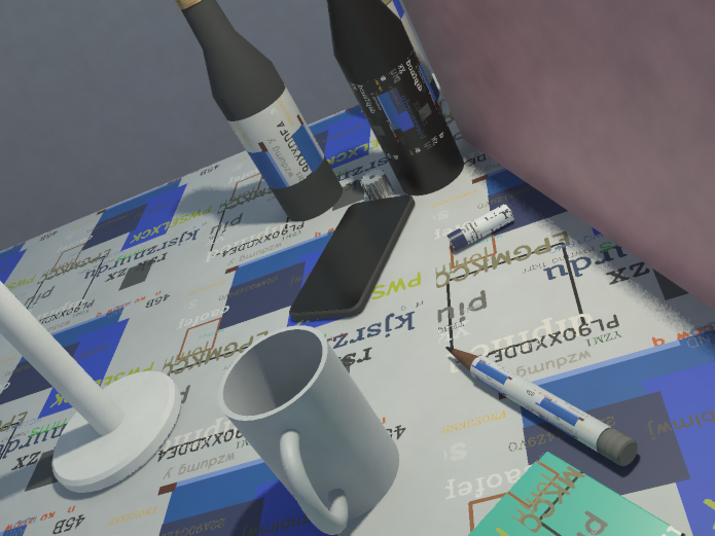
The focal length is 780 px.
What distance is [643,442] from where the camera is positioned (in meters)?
0.40

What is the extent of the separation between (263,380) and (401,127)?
27.0 cm

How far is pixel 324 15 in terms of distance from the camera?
2838 millimetres

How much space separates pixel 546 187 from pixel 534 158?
26 millimetres

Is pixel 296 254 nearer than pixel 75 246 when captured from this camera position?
Yes

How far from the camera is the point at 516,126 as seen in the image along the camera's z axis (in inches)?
22.25

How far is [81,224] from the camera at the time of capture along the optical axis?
99.1 cm

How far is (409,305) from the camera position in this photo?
56.9 centimetres

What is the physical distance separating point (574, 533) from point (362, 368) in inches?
8.49

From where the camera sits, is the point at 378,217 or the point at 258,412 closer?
the point at 258,412

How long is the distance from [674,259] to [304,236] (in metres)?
0.35

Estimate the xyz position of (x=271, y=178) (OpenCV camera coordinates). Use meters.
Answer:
(-0.079, -0.082, 0.714)

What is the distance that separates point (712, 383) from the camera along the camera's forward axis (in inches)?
15.94

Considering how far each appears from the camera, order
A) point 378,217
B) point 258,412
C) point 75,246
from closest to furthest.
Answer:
point 258,412 → point 378,217 → point 75,246

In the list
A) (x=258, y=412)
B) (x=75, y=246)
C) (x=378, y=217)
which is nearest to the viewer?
(x=258, y=412)

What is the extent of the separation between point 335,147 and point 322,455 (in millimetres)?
473

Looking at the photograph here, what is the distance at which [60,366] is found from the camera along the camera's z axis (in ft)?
1.82

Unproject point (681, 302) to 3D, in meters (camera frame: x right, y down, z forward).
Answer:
(0.190, 0.021, 0.455)

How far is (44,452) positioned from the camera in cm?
63.7

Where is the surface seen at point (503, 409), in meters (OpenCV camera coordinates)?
(0.085, 0.083, 0.455)

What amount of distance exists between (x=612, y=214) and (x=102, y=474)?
39.2cm

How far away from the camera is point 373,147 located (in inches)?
31.09
